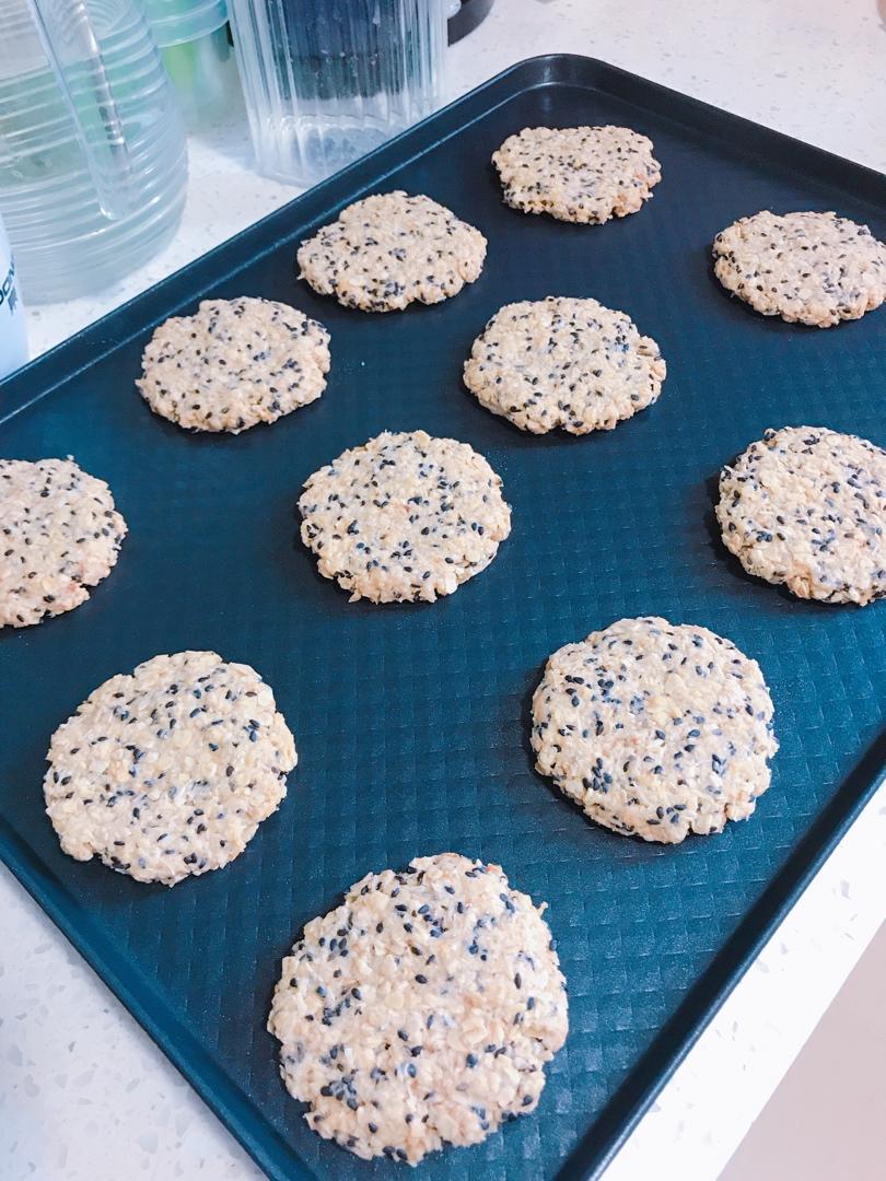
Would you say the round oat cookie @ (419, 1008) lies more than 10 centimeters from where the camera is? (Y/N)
Y
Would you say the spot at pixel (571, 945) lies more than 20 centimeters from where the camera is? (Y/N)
Y
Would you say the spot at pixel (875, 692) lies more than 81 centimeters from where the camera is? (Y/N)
N
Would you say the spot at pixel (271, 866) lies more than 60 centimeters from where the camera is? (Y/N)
N
